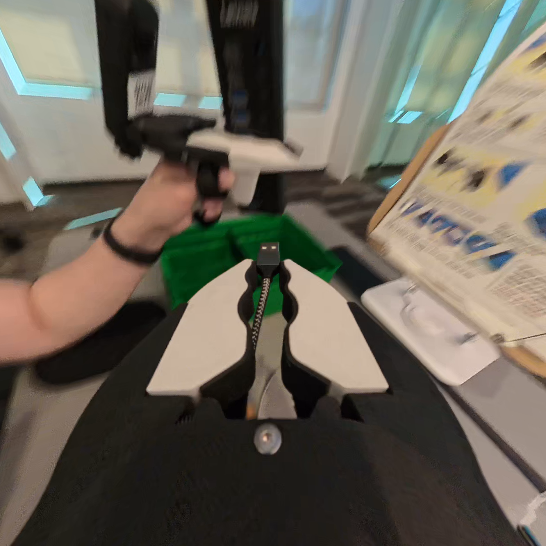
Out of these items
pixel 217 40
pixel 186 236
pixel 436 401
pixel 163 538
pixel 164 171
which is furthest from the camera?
pixel 186 236

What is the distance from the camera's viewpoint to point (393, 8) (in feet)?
7.541

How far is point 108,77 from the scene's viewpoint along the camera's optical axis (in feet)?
0.619

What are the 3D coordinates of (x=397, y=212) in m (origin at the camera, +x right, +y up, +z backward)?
(0.220, 0.106, -0.420)

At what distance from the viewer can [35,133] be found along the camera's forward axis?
1.936 m

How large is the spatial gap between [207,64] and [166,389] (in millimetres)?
3004

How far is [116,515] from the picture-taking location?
39 mm

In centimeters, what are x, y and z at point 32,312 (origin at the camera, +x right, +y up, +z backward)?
(-31.4, -5.2, -30.1)

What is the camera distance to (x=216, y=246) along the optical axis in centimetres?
52.1

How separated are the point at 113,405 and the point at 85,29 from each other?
113.53 inches

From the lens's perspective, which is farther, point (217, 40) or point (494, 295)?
point (494, 295)

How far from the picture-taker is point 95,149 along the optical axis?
2.173 metres

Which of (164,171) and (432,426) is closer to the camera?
(432,426)

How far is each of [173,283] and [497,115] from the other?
1.780 ft

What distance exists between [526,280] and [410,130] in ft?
15.041

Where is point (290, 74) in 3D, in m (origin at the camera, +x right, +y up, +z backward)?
(0.186, 2.195, -2.624)

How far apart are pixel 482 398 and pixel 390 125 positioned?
421.9 centimetres

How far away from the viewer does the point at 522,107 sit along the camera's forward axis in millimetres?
307

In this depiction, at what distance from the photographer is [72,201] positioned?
204.0 cm

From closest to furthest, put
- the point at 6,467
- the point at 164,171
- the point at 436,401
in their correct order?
the point at 436,401, the point at 164,171, the point at 6,467

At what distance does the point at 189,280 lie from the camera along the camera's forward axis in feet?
1.628

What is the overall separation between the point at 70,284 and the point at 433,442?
383mm

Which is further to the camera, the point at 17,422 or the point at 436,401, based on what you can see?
the point at 17,422
